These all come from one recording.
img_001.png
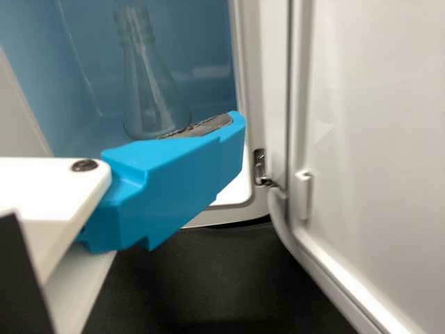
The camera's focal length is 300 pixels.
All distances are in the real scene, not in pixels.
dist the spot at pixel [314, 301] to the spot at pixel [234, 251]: 6.5 cm.
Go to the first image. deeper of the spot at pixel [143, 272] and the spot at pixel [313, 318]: The spot at pixel [143, 272].
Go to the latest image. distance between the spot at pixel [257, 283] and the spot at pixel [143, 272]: 8.7 cm.
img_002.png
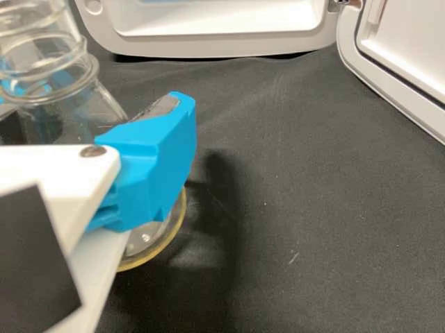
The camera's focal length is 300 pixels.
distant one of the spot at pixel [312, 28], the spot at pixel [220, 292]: The spot at pixel [312, 28].
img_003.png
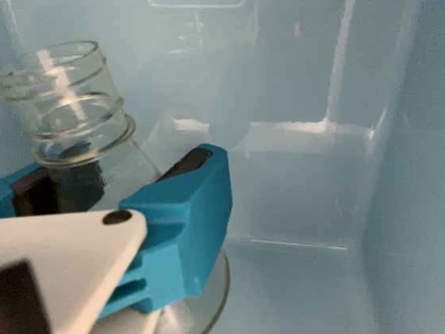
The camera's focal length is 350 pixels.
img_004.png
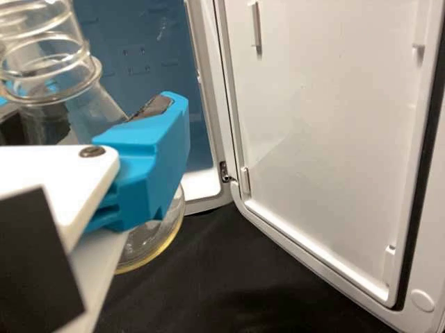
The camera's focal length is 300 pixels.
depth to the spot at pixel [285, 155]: 29.7 cm.
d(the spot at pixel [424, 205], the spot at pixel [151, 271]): 28.6 cm.
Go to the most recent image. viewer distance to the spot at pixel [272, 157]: 31.5 cm.
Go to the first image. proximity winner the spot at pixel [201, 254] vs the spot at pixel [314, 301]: The spot at pixel [314, 301].
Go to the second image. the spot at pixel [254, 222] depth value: 18.9 cm.
